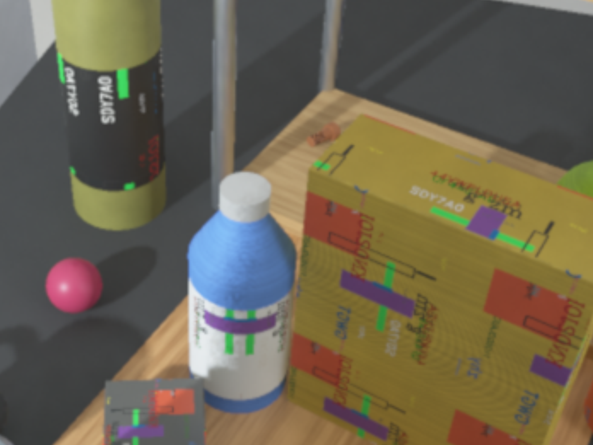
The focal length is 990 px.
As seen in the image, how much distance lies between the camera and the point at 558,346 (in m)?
0.519

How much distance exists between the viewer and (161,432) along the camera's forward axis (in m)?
0.604

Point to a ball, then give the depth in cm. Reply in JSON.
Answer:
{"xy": [74, 285], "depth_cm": 69.1}

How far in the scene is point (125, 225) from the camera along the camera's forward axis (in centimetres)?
78.6

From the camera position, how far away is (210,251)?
1.916ft

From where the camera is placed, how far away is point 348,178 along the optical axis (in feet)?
1.745

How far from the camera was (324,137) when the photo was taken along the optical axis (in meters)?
0.857

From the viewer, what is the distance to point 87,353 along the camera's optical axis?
0.689m

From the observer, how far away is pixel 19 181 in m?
0.825

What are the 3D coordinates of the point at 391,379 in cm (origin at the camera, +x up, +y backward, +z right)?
(-9.5, -60.1, 5.7)

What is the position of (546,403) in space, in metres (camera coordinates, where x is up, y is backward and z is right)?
(-0.099, -0.546, 0.136)
